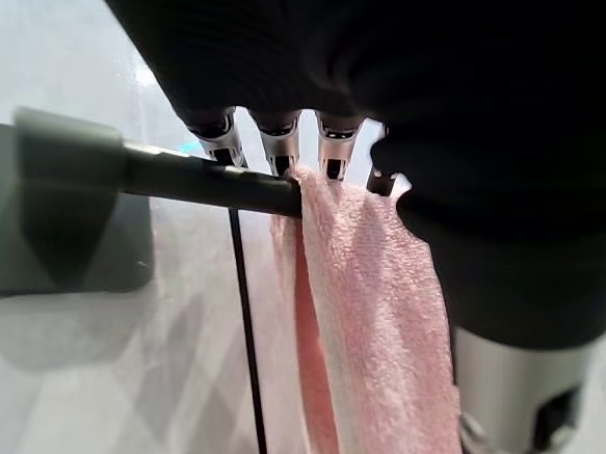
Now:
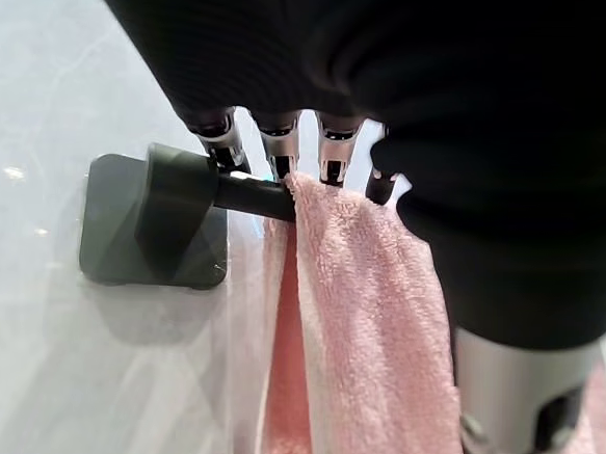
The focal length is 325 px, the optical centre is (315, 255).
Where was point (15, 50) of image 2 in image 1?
out of view
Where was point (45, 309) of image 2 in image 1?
out of view
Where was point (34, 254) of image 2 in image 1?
out of view
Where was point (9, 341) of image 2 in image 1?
out of view
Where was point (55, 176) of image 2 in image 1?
out of view
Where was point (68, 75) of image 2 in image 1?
out of view
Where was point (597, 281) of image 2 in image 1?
on the gripper
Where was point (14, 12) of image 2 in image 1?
out of view
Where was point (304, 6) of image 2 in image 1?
on the gripper
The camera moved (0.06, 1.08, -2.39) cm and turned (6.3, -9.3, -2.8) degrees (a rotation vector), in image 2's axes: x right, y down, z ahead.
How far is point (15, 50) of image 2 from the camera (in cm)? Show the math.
Match in image 1: out of view, so can't triangulate
Estimated depth ≈ 17.2 cm
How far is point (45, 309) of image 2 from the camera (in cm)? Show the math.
Match in image 1: out of view, so can't triangulate
Estimated depth ≈ 15.0 cm
